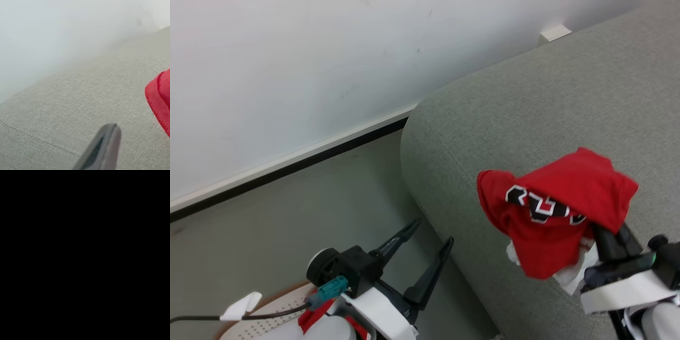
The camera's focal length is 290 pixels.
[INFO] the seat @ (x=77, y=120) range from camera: 0.43 m.
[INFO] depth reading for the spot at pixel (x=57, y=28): 0.86 m.
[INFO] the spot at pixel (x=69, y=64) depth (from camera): 0.95 m.
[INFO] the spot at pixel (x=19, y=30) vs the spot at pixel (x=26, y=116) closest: The spot at pixel (x=26, y=116).
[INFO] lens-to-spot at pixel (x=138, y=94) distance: 0.46 m.
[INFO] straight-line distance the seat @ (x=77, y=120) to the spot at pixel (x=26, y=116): 0.08 m.
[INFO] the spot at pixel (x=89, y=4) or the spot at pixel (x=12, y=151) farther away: The spot at pixel (x=89, y=4).
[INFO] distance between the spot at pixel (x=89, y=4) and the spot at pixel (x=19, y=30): 0.26 m.
